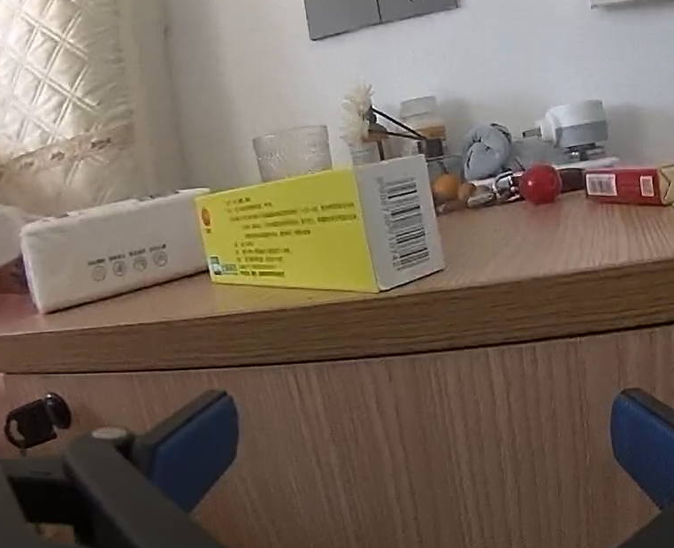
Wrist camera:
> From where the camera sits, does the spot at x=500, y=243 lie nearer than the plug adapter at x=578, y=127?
Yes.
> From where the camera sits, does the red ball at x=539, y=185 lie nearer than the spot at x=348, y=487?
No.
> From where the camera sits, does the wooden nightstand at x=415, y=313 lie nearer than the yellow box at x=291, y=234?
Yes.
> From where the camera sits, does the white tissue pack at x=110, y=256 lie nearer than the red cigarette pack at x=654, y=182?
No.
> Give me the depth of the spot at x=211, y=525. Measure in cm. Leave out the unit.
33.2
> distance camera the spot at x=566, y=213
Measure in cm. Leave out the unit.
37.6
